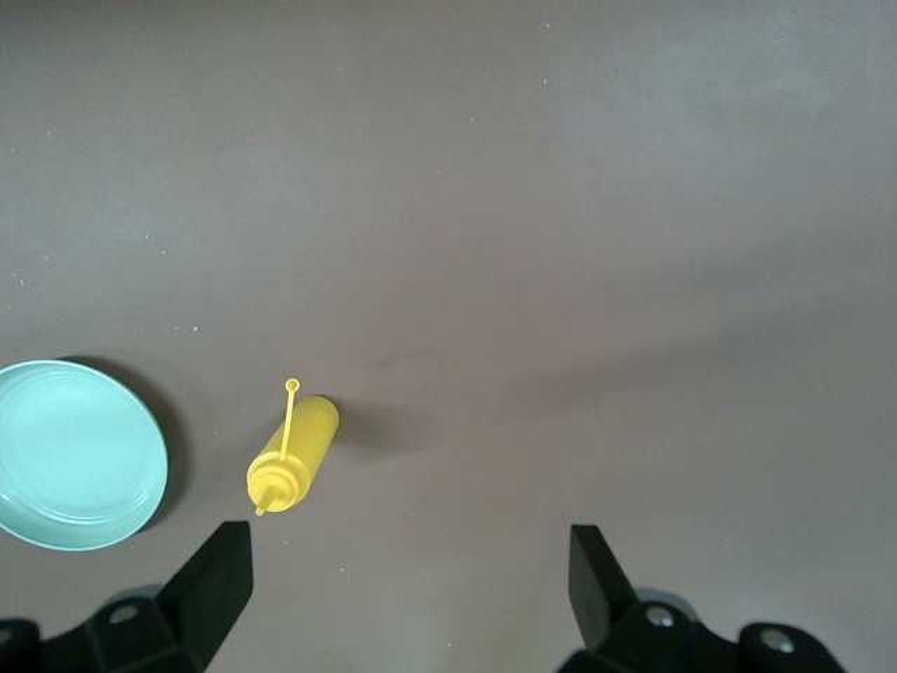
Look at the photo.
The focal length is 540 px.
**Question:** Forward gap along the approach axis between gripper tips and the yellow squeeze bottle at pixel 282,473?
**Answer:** approx. 22.4cm

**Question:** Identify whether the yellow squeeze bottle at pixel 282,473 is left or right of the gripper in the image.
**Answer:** left

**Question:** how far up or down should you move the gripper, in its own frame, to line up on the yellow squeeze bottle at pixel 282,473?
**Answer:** down: 6.4cm

